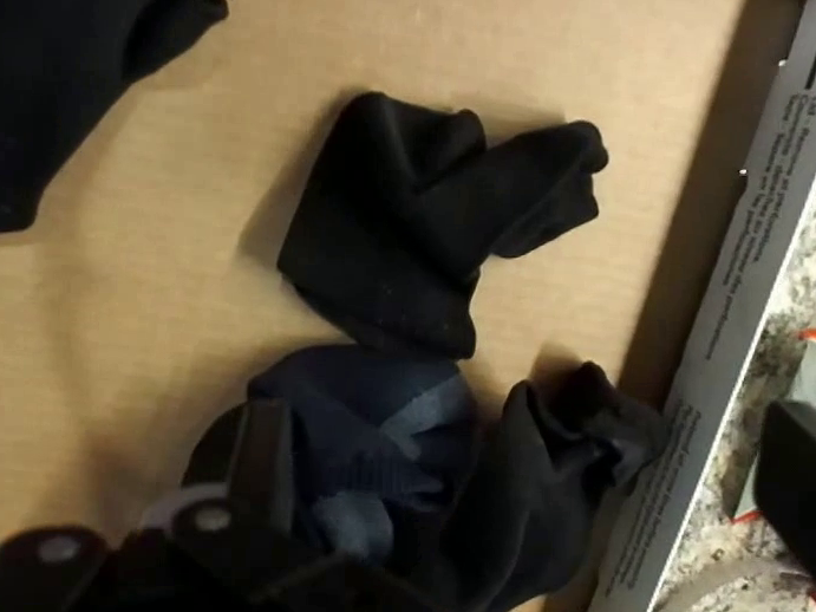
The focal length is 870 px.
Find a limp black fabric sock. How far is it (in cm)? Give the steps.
Position in the image: (424, 200)
Edges: (422, 351), (456, 112)
Apparent span = sqrt((456 - 422)^2 + (351 - 112)^2) = 241 px
True span: about 8.6 cm
Depth = focal length * true span / apparent span = 870 * 8.6 / 241 = 31.0 cm
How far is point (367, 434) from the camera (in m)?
0.327
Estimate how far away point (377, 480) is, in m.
0.332
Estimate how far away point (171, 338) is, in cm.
32.8
